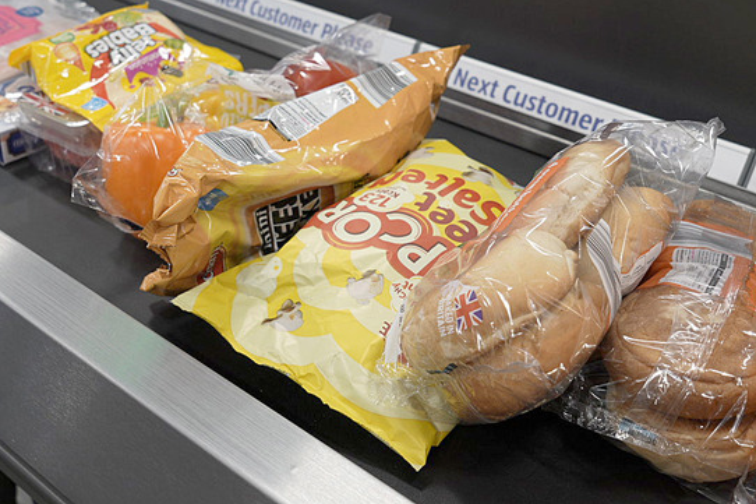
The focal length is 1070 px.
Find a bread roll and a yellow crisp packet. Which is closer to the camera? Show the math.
Bread roll: at (512, 263), depth ≈ 68.6 cm
Yellow crisp packet: at (357, 288), depth ≈ 78.6 cm
Compare the depths: 68.6 < 78.6
Closer: bread roll
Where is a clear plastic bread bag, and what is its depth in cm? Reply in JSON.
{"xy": [547, 271], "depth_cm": 68.2}
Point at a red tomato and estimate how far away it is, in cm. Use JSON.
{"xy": [315, 74], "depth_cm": 99.1}
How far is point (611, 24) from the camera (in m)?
1.123
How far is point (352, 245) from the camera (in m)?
0.805
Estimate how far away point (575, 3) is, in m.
1.141
